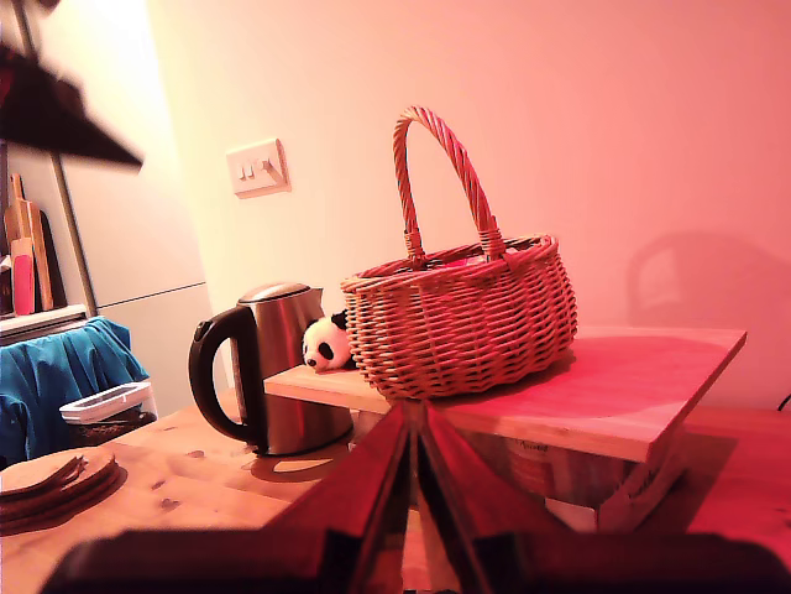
Q: To set a cup down right next to the steel kettle, which side of the image should it go on, left or right?
A: left
Q: If the image centre were the origin and the x-axis pointed right, would the handle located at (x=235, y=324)'s x value be negative or positive?
A: negative
Q: Mirror this picture across its horizontal midline: is the handle now left or right of centre?
A: left
